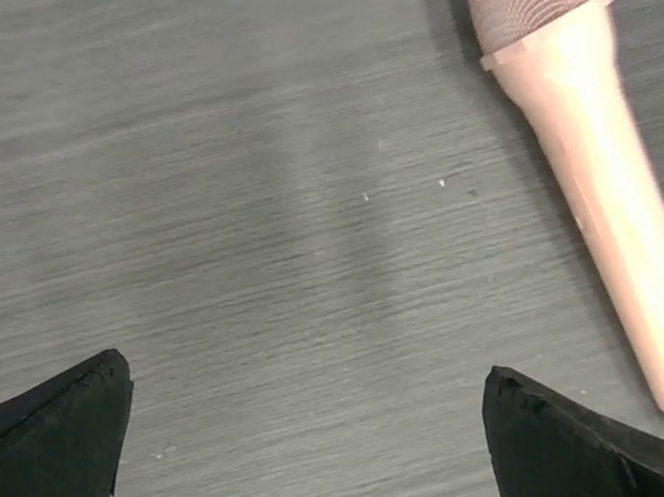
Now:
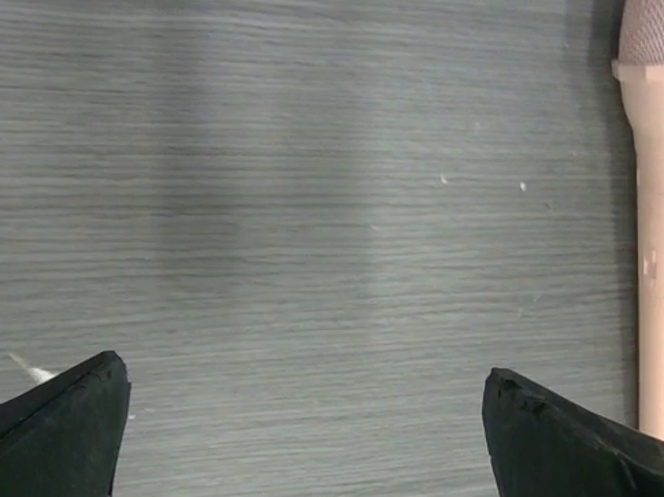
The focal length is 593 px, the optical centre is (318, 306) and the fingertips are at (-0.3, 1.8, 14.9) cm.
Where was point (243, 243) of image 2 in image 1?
[210, 293]
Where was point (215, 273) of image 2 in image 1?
[194, 322]
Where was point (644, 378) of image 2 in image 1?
[627, 330]
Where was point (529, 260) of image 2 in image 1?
[471, 245]
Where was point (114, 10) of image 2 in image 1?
[65, 145]
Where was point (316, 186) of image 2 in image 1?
[257, 232]
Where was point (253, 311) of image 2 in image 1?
[234, 347]
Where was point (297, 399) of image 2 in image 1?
[295, 415]
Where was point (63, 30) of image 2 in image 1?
[34, 170]
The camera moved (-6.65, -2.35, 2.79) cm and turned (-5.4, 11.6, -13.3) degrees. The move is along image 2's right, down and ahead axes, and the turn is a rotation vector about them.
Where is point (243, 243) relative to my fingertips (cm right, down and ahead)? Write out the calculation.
In image 1: (210, 293)
Lens distortion: small
With the camera's turn undone = (210, 293) rotated by (5.4, -11.6, 13.3) degrees = (92, 194)
Parallax in x = 92 - 243 = -151 px
Pixels from centre = 92 - 318 = -226 px
Depth = (focal length * move right - pixels from centre * move ahead) / parallax = (593 * (-6.65) - (-226) * 2.79) / (-151) = (-3943.45 - (-630.54)) / (-151) = -3312.91 / (-151) = 21.9 cm
Right of the camera = (x - centre x) * depth / focal length = (243 - 318) * 21.9 / 593 = -2.8 cm
Down from the camera = (y - centre y) * depth / focal length = (243 - 306) * 21.9 / 593 = -2.3 cm
Offset = (right, down, depth) - fingertips = (-2.8, -2.3, 21.9) - (-0.3, 1.8, 14.9) = (-2.5, -4.1, 7.0) cm
Would the fingertips close on that exact spot? no
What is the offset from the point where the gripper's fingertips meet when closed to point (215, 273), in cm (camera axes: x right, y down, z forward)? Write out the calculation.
In image 1: (194, 322)
Lens distortion: small
With the camera's turn undone = (194, 322) rotated by (5.4, -11.6, 13.3) degrees = (68, 220)
Parallax in x = 68 - 215 = -147 px
Pixels from centre = 68 - 318 = -250 px
Depth = (focal length * move right - pixels from centre * move ahead) / parallax = (593 * (-6.65) - (-250) * 2.79) / (-147) = (-3943.45 - (-697.5)) / (-147) = -3245.95 / (-147) = 22.1 cm
Right of the camera = (x - centre x) * depth / focal length = (215 - 318) * 22.1 / 593 = -3.8 cm
Down from the camera = (y - centre y) * depth / focal length = (273 - 306) * 22.1 / 593 = -1.2 cm
Offset = (right, down, depth) - fingertips = (-3.8, -1.2, 22.1) - (-0.3, 1.8, 14.9) = (-3.5, -3.0, 7.2) cm
Would the fingertips close on that exact spot? no
